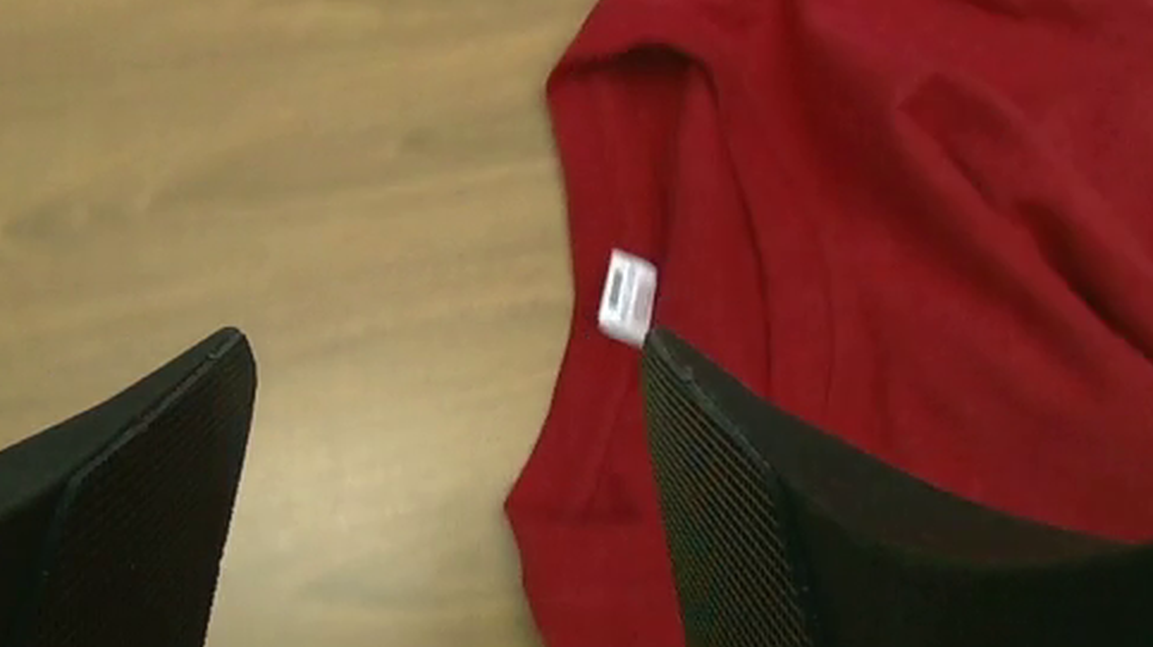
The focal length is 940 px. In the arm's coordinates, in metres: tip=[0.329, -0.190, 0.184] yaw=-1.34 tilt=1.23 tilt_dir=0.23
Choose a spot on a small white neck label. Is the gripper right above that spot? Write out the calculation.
Small white neck label: pixel (626, 306)
Spot straight below the gripper: (471, 472)
Error right in the image ≈ 0.052 m
Error up in the image ≈ 0.051 m
Image right, in the arm's axes = (cos(yaw), sin(yaw)) = (cos(-1.34), sin(-1.34)) = (0.229, -0.973)
Image up, in the arm's axes = (-sin(yaw), cos(yaw)) = (0.973, 0.229)
Move = error right × image right + error up × image up = 0.052 × (0.229, -0.973) + 0.051 × (0.973, 0.229) = (0.062, -0.039) m
Target = tip + move = (0.329, -0.190) + (0.062, -0.039) = (0.391, -0.229) m
Length of the move = √(0.062² + (-0.039)²) = 0.073 m
Lined up (within 0.02 m)? 0.073 ≥ 0.02, so no
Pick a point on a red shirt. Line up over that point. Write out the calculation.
Red shirt: pixel (901, 111)
Spot straight below the gripper: (471, 472)
Error right in the image ≈ 0.148 m
Error up in the image ≈ 0.115 m
Image right, in the arm's axes = (cos(yaw), sin(yaw)) = (cos(-1.34), sin(-1.34)) = (0.229, -0.973)
Image up, in the arm's axes = (-sin(yaw), cos(yaw)) = (0.973, 0.229)
Move = error right × image right + error up × image up = 0.148 × (0.229, -0.973) + 0.115 × (0.973, 0.229) = (0.146, -0.118) m
Target = tip + move = (0.329, -0.190) + (0.146, -0.118) = (0.475, -0.308) m
Length of the move = √(0.146² + (-0.118)²) = 0.188 m
Lined up already (within 0.02 m)? 0.188 ≥ 0.02, so no
